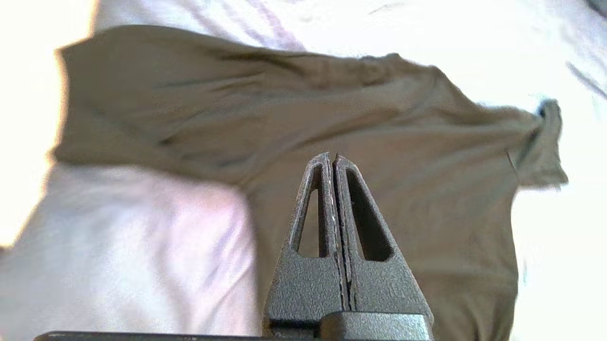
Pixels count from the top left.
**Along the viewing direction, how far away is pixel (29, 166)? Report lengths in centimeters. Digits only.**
29.0

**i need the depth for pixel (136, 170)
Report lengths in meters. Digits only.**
0.304

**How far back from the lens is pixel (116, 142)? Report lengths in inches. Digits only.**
11.5

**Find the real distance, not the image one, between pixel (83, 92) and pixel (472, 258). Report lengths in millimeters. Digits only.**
558

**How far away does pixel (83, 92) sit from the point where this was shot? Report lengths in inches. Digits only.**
12.0

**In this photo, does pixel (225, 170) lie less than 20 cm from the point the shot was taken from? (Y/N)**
N

